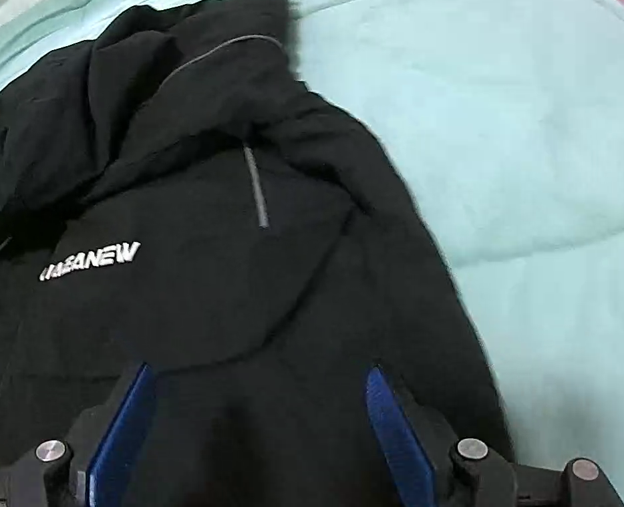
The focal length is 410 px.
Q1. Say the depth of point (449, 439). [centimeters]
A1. 7.9 cm.

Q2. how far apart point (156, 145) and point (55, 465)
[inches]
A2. 7.9 in.

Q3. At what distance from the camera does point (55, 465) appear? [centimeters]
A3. 6.1 cm.

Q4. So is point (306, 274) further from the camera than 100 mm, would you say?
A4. Yes.

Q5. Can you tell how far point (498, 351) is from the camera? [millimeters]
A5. 133 mm.

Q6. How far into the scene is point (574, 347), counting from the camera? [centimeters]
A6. 12.4 cm.

